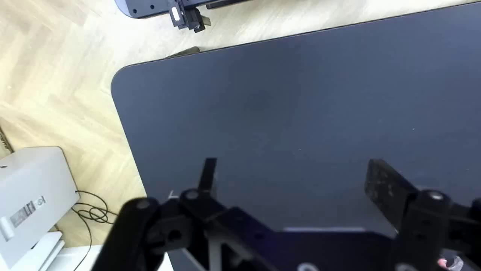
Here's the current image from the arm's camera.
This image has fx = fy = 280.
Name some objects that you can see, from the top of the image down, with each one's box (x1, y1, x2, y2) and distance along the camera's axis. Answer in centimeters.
1. white box: [0, 147, 79, 268], 113.0 cm
2. black cable: [71, 190, 118, 271], 137.9 cm

